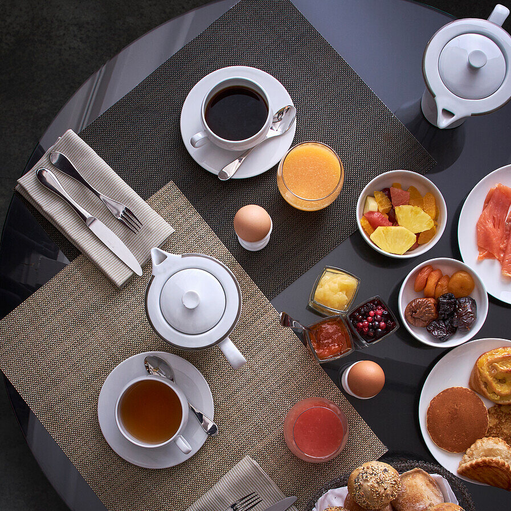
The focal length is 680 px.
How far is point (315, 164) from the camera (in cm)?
90.8
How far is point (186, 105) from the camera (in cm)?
91.5
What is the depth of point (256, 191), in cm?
93.4
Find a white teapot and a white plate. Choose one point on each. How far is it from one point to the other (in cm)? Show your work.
White teapot: pixel (469, 69), depth ~ 85.4 cm
White plate: pixel (461, 376), depth ~ 93.0 cm
Difference across the image ~ 39.4 cm
Depth difference = 93.0 - 85.4 = 7.6 cm
Distance = sqrt(difference across the image**2 + depth difference**2) = sqrt(39.4**2 + 7.6**2) = 40.1 cm
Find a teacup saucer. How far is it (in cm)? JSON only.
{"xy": [189, 431], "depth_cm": 88.5}
